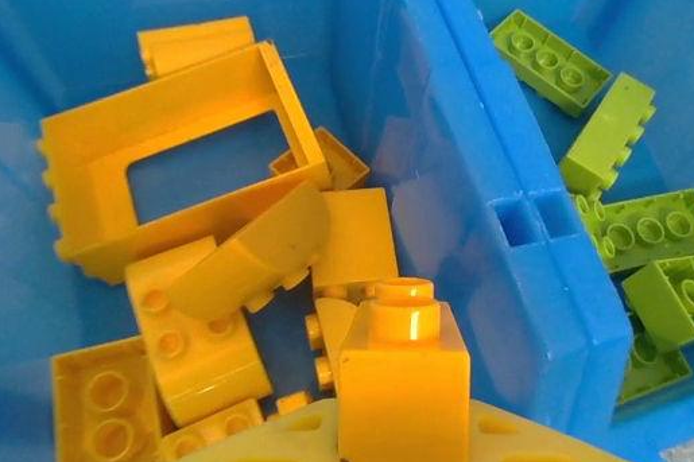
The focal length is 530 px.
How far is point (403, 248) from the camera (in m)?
0.203
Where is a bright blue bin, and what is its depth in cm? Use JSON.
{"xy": [693, 2], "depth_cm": 23.3}
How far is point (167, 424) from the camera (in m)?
0.174
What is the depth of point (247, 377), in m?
0.173
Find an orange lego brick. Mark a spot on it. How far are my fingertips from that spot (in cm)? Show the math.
Where the fingertips would meet: at (400, 431), depth ≈ 9.3 cm
Orange lego brick: at (205, 363), depth ≈ 16.8 cm
Ahead = object depth - fingertip depth = 16.8 - 9.3 = 7.5 cm
Right of the fingertips ≈ -6.1 cm
Down from the fingertips ≈ 0.7 cm
Straight-line distance = √(ahead² + right² + down²) = √(7.5² + (-6.1)² + 0.7²) = 9.7 cm
